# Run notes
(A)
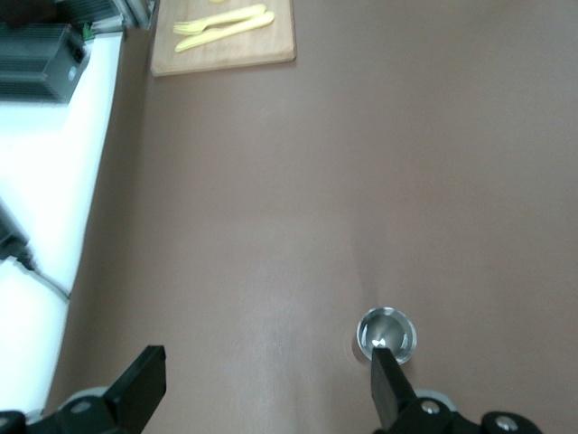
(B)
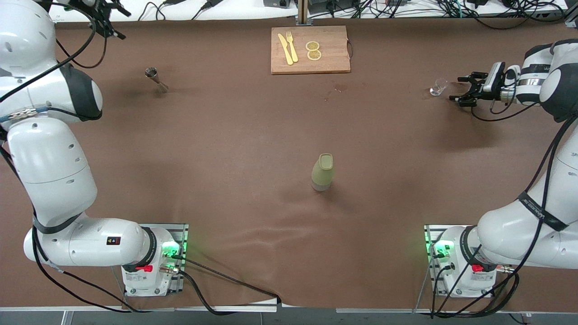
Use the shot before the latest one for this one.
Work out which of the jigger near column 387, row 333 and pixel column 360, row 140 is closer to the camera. Of the jigger near column 387, row 333 and pixel column 360, row 140, the shallower in depth is the jigger near column 387, row 333.
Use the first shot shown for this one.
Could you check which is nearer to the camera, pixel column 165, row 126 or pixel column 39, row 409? Measured from the camera, the closer of pixel column 165, row 126 and pixel column 39, row 409 is pixel column 39, row 409.
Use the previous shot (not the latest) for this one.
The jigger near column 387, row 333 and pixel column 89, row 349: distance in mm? The actual distance between the jigger near column 387, row 333 and pixel column 89, row 349 is close to 353 millimetres.
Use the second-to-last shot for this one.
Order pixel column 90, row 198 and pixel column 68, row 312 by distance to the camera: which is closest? Between pixel column 68, row 312 and pixel column 90, row 198, the nearer to the camera turns out to be pixel column 68, row 312.
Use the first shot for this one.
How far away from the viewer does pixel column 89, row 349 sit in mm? Seen from the camera, pixel column 89, row 349 lies at a depth of 417 millimetres.
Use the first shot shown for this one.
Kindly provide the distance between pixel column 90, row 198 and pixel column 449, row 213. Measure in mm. A string stretched from pixel column 90, row 198 to pixel column 449, row 213 would measure 502 millimetres.
